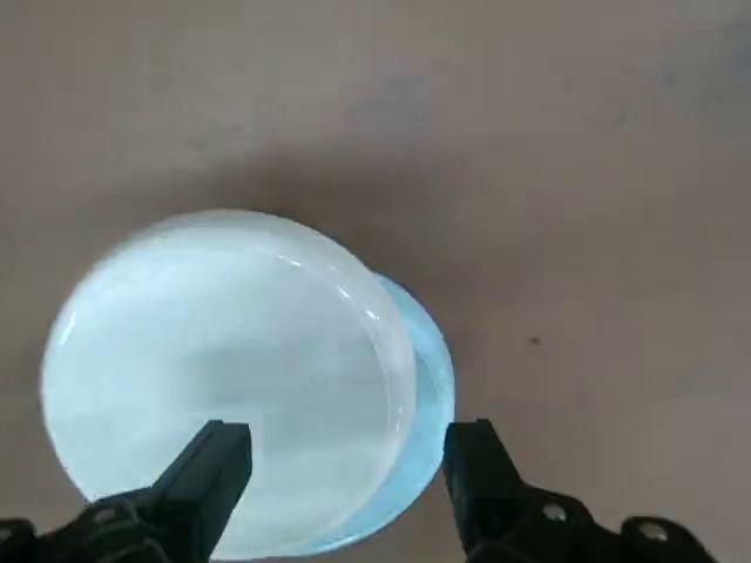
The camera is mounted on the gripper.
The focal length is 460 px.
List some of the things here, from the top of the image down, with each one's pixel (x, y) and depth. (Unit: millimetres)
- white plastic lid: [266, 323], 188 mm
- light blue plate: [420, 458], 253 mm

